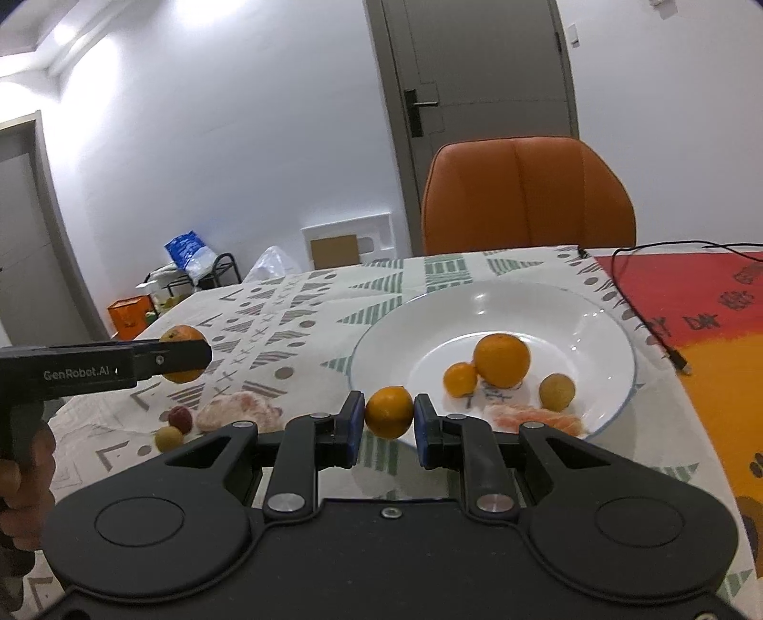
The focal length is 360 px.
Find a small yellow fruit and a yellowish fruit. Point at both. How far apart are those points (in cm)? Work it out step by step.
Small yellow fruit: at (168, 438), depth ~ 23.8 cm
Yellowish fruit: at (390, 408), depth ~ 12.5 cm
Gap across the image ~ 19.6 cm
Depth gap = 23.8 - 12.5 = 11.3 cm
Distance = sqrt(gap across the image**2 + depth gap**2) = sqrt(19.6**2 + 11.3**2) = 22.6 cm
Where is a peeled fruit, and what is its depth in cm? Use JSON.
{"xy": [557, 388], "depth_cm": 21.2}
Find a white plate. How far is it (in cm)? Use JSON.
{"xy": [571, 336], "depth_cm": 26.5}
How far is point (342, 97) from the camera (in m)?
1.434
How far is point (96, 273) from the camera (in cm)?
202.7
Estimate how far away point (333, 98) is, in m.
1.437
